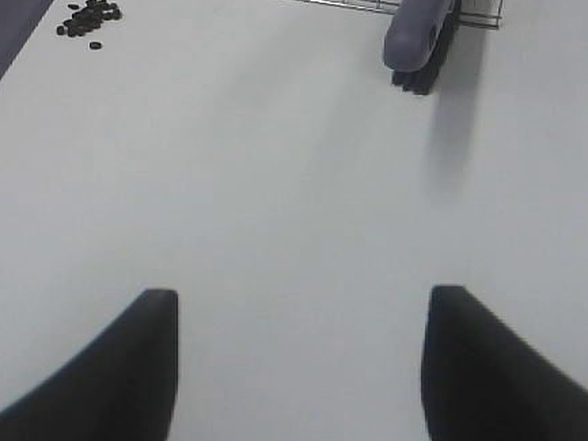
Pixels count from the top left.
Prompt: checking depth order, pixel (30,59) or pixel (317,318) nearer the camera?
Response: pixel (317,318)

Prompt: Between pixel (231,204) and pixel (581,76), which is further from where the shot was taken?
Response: pixel (581,76)

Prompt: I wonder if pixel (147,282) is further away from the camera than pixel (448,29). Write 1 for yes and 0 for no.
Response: 0

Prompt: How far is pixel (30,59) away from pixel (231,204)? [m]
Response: 0.243

